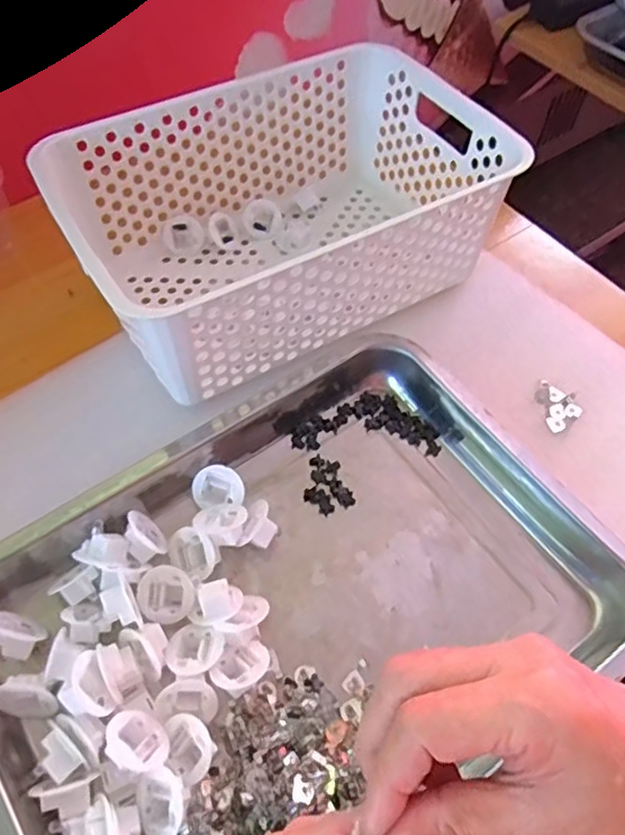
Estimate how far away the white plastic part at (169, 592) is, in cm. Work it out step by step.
Endpoints: (165, 564), (165, 625)
Actual size ≈ 3.8 cm
Size in pixels = 625 − 564 = 61 px
Focal length ≈ 630 px
Depth = focal length × actual size / size in pixels = 630 × 3.8 / 61 = 39.2 cm
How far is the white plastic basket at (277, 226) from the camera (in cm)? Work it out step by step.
Endpoints: (101, 297), (497, 118)
Actual size ≈ 36.0 cm
Size in pixels = √((497 − 101)² + (297 − 118)²) = 435 px
Depth = focal length × actual size / size in pixels = 630 × 36.0 / 435 = 52.1 cm
